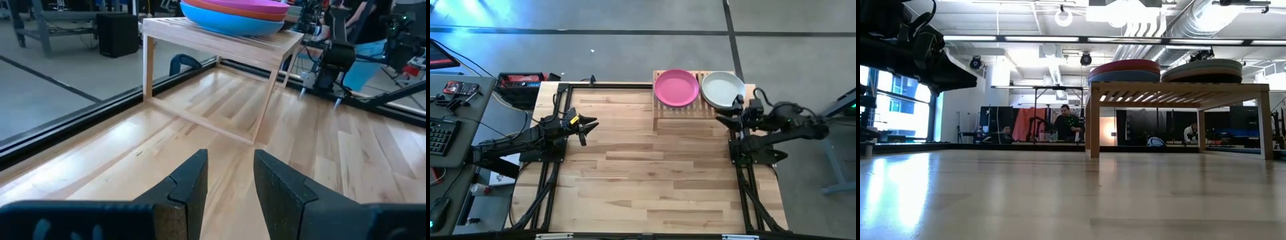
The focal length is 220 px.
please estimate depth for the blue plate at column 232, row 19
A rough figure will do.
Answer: 1 ft
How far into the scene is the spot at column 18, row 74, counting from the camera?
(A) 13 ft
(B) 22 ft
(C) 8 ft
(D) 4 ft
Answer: (C) 8 ft
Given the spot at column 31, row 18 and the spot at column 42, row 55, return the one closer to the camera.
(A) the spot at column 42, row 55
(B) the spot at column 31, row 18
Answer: (A) the spot at column 42, row 55
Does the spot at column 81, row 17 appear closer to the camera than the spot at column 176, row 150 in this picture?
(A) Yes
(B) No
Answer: (B) No
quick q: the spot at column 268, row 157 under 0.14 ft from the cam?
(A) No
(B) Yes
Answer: (A) No
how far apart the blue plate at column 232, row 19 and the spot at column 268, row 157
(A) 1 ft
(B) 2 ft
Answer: (A) 1 ft
